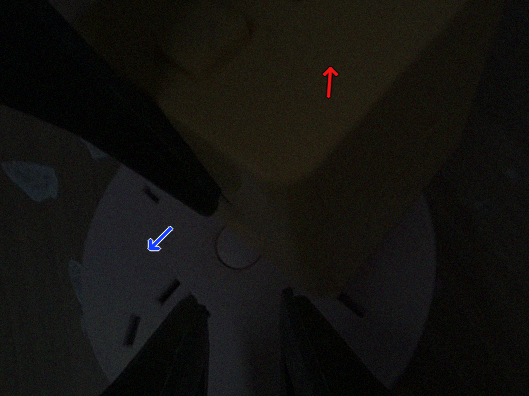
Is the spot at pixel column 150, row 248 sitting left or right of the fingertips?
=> Left.
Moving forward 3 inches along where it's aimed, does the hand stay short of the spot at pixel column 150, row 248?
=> No.
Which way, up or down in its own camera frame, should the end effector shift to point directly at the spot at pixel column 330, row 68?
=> Up.
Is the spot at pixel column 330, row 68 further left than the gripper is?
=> No.
